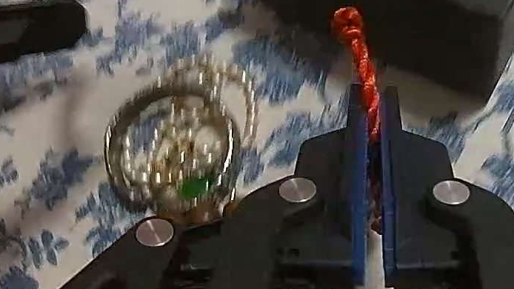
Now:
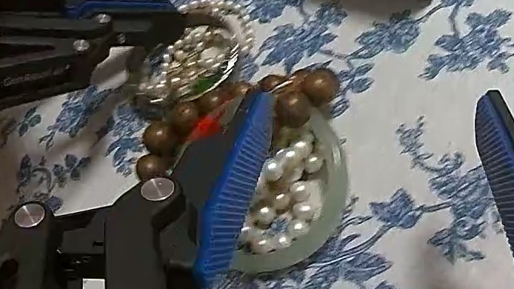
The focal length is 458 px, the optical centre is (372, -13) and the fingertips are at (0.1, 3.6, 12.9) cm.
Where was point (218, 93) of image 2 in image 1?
[210, 208]
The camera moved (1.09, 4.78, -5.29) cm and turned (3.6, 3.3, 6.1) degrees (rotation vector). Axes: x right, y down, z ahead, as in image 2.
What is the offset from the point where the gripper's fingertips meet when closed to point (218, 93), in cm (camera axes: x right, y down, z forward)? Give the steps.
In image 1: (210, 208)
Lens distortion: too large to triangulate
Depth ≈ 18.6 cm
Right of the camera ≈ -6.6 cm
Down from the camera ≈ 4.6 cm
Offset = (right, down, depth) - fingertips = (-6.6, 4.6, 18.6) - (0.1, 3.6, 12.9) = (-6.7, 1.0, 5.7) cm
If I closed now, would that point be between the fingertips? no
